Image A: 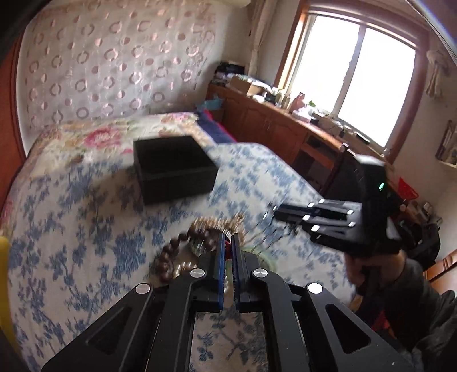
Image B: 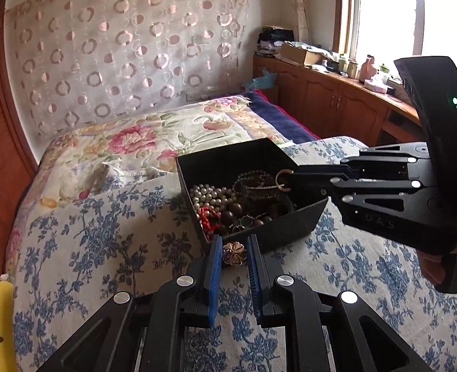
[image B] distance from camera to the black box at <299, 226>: 200 mm.
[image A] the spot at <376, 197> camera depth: 136 mm.
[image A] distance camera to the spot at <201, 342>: 141 mm.
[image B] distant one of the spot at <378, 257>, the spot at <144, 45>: The spot at <144, 45>.
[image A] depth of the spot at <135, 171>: 313 mm.
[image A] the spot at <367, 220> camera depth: 156 mm.
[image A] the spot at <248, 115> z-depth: 1651 mm.
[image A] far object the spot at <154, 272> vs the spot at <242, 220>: The spot at <242, 220>.
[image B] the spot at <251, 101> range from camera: 1312 mm.
